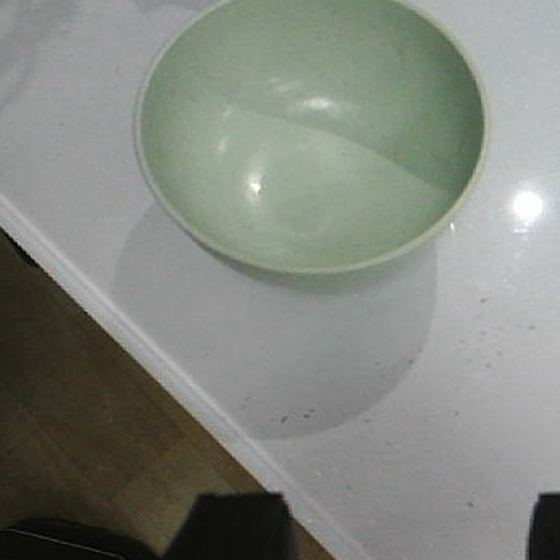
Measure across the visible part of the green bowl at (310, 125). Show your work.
Physical size ≈ 13.0 cm
Edge pixels: (136, 127), (484, 127)
Size in the image = 484 − 136 = 348 px
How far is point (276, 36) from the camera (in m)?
0.335
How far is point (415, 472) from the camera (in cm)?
31.8
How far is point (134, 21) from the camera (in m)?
0.393
